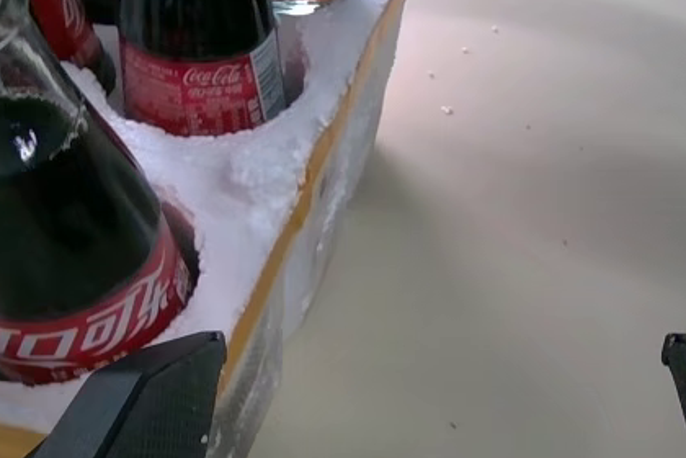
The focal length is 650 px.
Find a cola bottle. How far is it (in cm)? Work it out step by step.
Location: (196, 17)
Endpoints: (120, 26), (273, 15)
Size in pixels = √((273 - 120)² + (26 - 15)²) = 153 px
Actual size ≈ 4.4 cm
Distance from the camera = focal length · actual size / size in pixels = 650 · 4.4 / 153 = 18.7 cm
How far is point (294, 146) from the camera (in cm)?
19.1
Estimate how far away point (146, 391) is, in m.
0.07
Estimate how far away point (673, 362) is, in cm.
10.0
